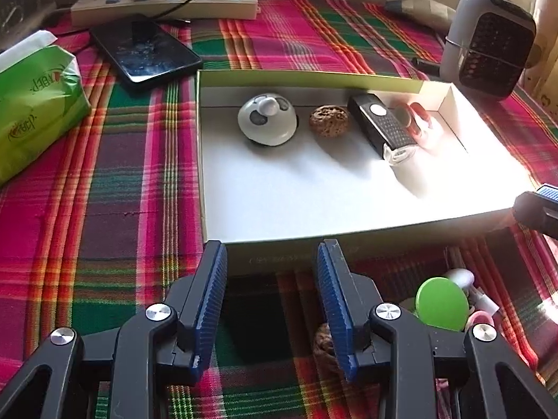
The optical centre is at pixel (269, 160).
In millimetres, what is the displacement from the camera's optical center to the phone? Use the axes x right, y down, z forward. Answer: (-124, -112, 293)
With the camera at the origin and axes x right, y down, z forward, what are the coordinates of the green tissue pack in millimetres? Answer: (-185, -33, 173)
Relative to the camera, where is the green disc? Axes are x right, y down, z forward; units are millimetres. Answer: (85, 68, 137)
quick one: x, y, z of the walnut from the camera in millimetres? axes x right, y down, z forward. Answer: (42, -32, 231)
Suppose the camera sits at the origin with axes x right, y down, z forward. Where, in millimetres, is the small desk fan? Answer: (249, -142, 285)
Camera-frame coordinates of the white round gadget (x right, y down, z forward), in millimetres? Answer: (-2, -32, 229)
in camera coordinates (x right, y down, z forward), what is the position of the power strip? use millimetres. Answer: (-132, -203, 361)
